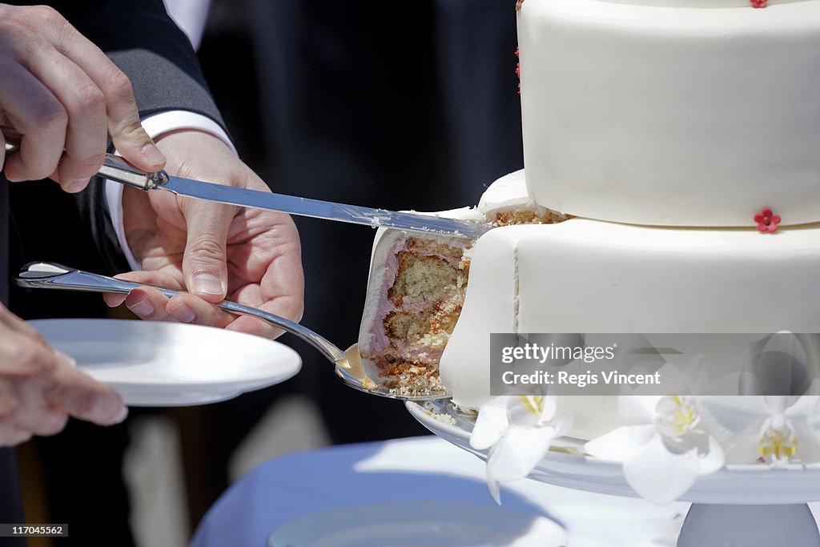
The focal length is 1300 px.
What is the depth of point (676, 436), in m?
0.60
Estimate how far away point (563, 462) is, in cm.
62.2
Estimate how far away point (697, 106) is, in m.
0.63
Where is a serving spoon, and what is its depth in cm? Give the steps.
Pixel: (316, 341)
Edges: (25, 266), (448, 394)
Span in pixels = √((448 - 25)² + (394 - 266)²) = 442 px
Physical span ≈ 25.5 cm
Depth = focal length × physical span / span in pixels = 1300 × 25.5 / 442 = 75.0 cm
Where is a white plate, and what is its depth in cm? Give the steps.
Pixel: (170, 358)
Edges: (30, 321), (295, 373)
Span in pixels = √((295 - 30)² + (373 - 321)²) = 270 px
Physical span ≈ 13.1 cm
Depth = focal length × physical span / span in pixels = 1300 × 13.1 / 270 = 63.1 cm
